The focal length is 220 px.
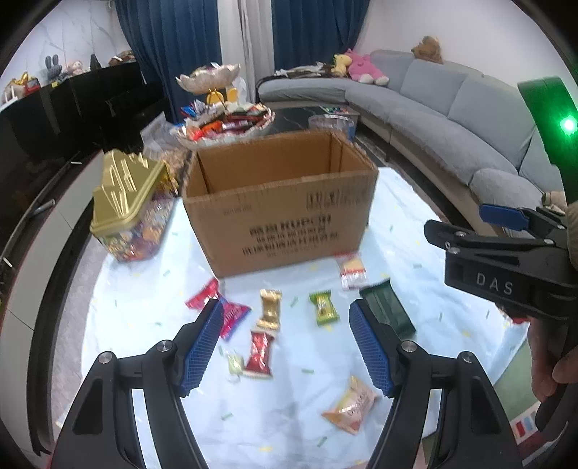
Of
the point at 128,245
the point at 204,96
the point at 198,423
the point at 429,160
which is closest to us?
the point at 198,423

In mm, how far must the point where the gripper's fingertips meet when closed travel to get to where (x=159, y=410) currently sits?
95

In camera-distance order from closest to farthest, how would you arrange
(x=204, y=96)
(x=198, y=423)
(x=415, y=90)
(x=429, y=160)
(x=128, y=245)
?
(x=198, y=423) → (x=128, y=245) → (x=429, y=160) → (x=415, y=90) → (x=204, y=96)

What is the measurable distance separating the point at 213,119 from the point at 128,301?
549 mm

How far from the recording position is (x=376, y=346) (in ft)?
0.259

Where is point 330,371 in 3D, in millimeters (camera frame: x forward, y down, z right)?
(233, 151, 52)

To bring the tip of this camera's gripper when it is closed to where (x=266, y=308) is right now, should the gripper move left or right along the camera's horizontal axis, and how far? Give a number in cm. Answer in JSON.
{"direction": "left", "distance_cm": 2.6}

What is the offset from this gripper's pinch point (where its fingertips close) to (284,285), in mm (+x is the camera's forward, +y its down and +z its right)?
(187, 24, -2)

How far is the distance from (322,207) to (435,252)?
9.64 inches

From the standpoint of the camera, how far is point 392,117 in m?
1.058

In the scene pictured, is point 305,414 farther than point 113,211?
No

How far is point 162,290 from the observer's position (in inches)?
12.45

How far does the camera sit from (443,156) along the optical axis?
2.480ft

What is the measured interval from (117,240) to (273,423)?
0.377 m

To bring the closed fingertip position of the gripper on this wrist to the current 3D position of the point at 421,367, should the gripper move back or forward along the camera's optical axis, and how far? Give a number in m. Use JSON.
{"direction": "back", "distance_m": 0.069}

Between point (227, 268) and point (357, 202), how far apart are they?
0.199 m

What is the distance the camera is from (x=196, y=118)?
0.755 metres

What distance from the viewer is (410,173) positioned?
4.007 ft

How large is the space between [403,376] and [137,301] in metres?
0.381

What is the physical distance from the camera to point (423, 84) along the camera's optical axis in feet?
4.047

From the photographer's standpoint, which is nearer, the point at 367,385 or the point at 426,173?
the point at 367,385

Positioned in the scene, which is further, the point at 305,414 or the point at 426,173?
the point at 426,173

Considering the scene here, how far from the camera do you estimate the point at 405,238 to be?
36.3 centimetres

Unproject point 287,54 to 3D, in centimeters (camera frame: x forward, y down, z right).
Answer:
(184.7, -219.4, 1.6)

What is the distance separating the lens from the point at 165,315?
0.288 m

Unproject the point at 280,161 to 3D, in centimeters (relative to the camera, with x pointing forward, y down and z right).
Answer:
(35.5, -14.1, -1.0)

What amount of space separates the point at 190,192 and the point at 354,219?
21.5 cm
